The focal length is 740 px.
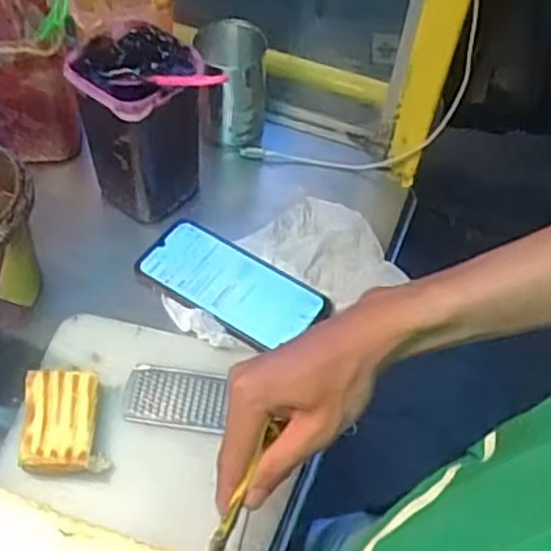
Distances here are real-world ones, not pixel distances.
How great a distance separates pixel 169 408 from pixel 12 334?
0.16 metres

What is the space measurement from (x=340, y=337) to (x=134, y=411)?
0.22 meters

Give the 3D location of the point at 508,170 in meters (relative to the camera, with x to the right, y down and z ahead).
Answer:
(0.493, -0.221, 1.592)

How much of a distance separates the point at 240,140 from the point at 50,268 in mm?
243

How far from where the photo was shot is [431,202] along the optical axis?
1.67m

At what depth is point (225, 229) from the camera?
2.318ft

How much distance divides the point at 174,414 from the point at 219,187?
0.26 m

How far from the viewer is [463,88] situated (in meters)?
0.69

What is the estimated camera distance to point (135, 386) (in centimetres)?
59.9

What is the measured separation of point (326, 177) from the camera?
0.77 m

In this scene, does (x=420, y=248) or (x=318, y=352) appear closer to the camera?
(x=318, y=352)

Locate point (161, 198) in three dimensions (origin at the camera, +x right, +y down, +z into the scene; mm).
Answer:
(-110, -75, 713)

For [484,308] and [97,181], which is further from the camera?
[97,181]

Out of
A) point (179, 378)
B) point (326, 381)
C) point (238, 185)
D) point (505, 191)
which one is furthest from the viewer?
point (505, 191)

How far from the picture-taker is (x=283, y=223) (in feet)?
2.31

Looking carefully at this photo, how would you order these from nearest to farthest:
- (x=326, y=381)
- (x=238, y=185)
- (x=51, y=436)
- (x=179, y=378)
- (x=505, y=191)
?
(x=326, y=381), (x=51, y=436), (x=179, y=378), (x=238, y=185), (x=505, y=191)

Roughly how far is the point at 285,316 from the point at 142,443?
0.551 feet

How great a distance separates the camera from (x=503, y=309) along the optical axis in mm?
438

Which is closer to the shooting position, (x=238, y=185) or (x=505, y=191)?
(x=238, y=185)

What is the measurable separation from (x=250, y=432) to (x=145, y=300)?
256mm

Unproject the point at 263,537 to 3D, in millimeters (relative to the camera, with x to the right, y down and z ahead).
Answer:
(-9, 197, 547)

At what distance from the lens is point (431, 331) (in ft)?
1.43

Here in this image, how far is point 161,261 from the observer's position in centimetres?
66.9
